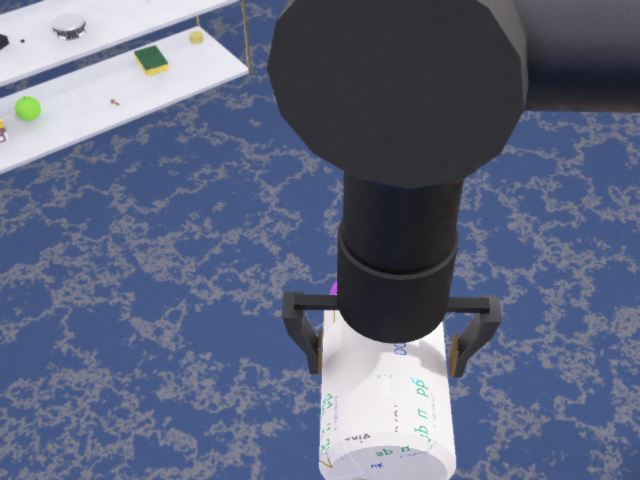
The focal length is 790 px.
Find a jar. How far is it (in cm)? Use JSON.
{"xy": [384, 406], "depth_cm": 49.3}
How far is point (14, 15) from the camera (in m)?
2.150
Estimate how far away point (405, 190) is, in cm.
37.6
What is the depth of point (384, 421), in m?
0.486
